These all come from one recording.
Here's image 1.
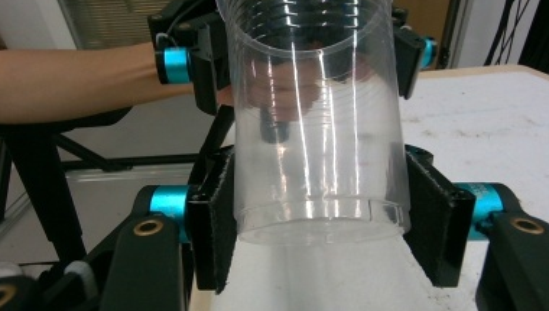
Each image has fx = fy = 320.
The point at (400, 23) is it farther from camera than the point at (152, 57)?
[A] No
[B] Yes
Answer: A
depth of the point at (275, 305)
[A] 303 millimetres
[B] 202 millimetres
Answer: B
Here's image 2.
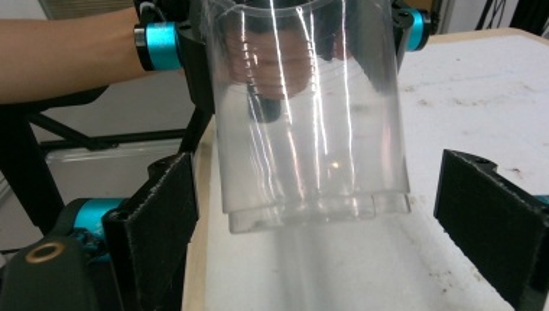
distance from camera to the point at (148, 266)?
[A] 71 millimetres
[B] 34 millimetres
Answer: A
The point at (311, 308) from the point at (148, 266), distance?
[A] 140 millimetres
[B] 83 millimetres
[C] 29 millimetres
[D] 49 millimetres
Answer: A
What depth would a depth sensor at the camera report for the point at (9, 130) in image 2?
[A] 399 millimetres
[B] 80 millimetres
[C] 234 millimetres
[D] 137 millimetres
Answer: A
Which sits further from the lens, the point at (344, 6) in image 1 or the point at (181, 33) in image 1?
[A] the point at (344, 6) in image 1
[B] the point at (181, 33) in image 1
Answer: B
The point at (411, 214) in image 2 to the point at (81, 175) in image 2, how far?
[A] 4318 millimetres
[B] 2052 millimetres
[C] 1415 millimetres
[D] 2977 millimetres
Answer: C
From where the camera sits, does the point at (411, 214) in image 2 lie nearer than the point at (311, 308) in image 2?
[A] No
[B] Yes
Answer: A
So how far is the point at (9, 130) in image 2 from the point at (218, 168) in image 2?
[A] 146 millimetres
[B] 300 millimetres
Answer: B
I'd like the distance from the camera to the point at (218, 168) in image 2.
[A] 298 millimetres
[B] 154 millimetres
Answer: A
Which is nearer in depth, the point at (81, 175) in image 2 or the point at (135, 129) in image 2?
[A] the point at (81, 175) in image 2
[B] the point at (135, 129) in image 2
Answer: A
